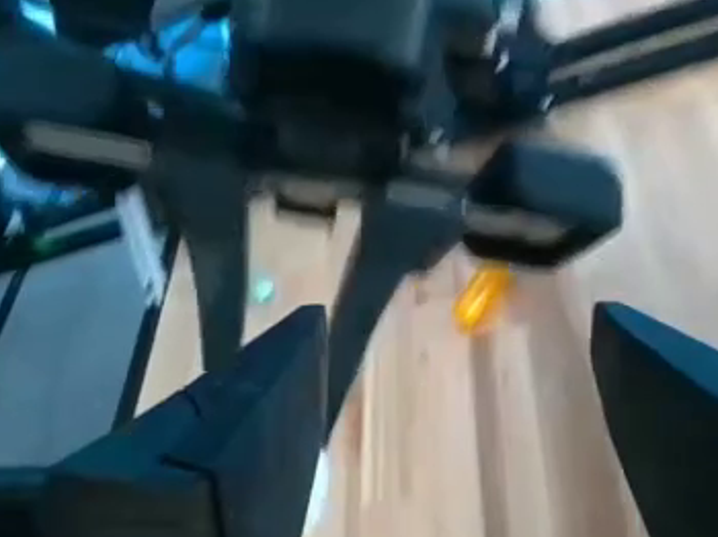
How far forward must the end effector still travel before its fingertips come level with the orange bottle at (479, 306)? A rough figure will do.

0.36 m

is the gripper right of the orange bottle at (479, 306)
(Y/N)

N

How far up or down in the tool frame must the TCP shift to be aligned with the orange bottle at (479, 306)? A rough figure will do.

0.19 m down

